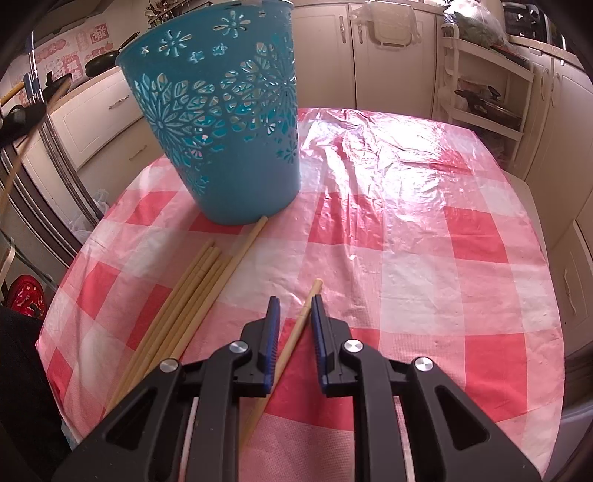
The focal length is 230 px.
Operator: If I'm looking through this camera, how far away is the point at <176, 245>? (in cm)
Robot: about 17.8 cm
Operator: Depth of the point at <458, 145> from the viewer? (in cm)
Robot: about 22.2 cm
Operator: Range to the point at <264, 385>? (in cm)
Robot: about 6.8 cm
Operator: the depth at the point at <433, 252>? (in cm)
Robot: about 13.8 cm
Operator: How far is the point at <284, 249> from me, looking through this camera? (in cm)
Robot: about 15.9 cm
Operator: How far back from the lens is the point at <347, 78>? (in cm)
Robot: about 79.3 cm
